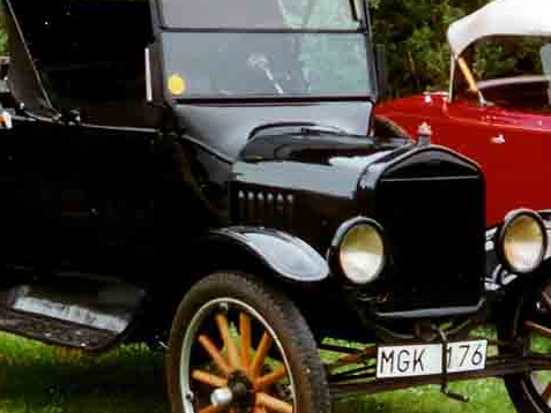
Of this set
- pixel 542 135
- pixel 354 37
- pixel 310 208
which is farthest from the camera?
pixel 542 135

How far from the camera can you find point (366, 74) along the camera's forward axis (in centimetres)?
664

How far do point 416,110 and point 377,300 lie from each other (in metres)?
3.87

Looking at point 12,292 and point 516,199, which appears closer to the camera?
point 12,292

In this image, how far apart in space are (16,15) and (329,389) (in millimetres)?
2575

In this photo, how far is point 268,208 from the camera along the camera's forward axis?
5.73 m

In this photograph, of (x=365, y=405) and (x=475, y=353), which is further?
(x=365, y=405)

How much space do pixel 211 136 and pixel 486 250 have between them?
46.6 inches

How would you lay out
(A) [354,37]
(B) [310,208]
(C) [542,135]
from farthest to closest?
(C) [542,135] → (A) [354,37] → (B) [310,208]

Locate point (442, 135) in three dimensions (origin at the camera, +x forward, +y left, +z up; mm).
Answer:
(8965, -990, 420)

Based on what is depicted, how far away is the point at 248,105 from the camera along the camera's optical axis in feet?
20.4

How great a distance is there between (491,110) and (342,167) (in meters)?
3.41

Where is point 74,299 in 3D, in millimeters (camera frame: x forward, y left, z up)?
(6363, 850, -393)

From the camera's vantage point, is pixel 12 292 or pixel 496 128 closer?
pixel 12 292

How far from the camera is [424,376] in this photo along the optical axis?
18.1 ft

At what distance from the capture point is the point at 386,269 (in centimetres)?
552

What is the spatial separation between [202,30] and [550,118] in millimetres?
2770

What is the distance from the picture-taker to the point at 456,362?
558 centimetres

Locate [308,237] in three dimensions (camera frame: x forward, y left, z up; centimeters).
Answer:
(560, -12, -11)

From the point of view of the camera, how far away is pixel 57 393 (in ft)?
23.1

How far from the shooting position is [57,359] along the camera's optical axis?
7762 millimetres

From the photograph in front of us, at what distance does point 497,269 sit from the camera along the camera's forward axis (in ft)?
19.5

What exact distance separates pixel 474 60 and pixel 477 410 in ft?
9.90
